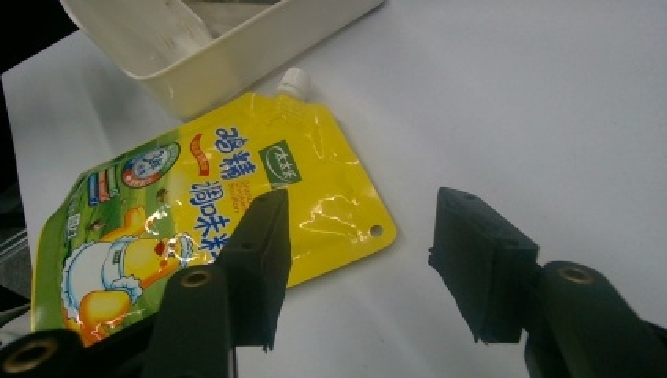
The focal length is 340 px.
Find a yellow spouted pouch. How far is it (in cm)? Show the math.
Position in the image: (195, 207)
Endpoints: (32, 284), (355, 155)
Size in pixels = sqrt((355 - 32)**2 + (284 - 155)**2) = 348 px
Physical size ~ 20.2 cm
Depth = focal length * physical size / size in pixels = 340 * 20.2 / 348 = 19.7 cm
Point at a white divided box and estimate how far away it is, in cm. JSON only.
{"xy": [238, 54], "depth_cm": 24.0}
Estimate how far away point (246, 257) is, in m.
0.071
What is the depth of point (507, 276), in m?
0.071
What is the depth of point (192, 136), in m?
0.235
